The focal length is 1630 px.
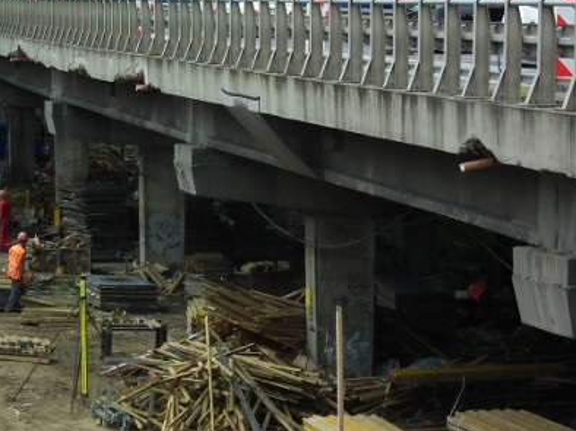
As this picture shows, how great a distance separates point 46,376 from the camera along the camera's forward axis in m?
25.2

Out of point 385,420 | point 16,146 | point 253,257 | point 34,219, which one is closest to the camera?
point 385,420

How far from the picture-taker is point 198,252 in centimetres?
3914

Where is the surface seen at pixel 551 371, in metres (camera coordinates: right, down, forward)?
(3.83, 2.27, 23.86)

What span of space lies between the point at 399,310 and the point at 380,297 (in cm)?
164

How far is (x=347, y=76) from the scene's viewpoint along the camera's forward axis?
64.9ft

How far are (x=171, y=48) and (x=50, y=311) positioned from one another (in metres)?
5.71

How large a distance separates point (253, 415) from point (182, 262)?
17067 mm

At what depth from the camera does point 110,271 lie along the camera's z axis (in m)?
37.9

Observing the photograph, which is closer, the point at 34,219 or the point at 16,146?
the point at 34,219

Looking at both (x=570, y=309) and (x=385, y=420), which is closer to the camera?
(x=570, y=309)

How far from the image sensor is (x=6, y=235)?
40224 millimetres

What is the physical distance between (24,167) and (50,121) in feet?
54.4

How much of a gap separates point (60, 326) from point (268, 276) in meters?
6.04

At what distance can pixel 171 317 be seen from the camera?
104ft

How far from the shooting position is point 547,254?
15.3 m

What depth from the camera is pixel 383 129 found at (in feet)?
60.2

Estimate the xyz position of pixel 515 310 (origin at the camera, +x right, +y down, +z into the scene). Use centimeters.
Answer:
(440, 184, 3180)

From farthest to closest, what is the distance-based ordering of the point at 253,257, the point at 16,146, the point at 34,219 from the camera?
1. the point at 16,146
2. the point at 34,219
3. the point at 253,257

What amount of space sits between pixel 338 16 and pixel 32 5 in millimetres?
25271

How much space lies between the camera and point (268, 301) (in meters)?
27.5

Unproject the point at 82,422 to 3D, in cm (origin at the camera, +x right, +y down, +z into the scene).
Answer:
(-276, 279, 2188)
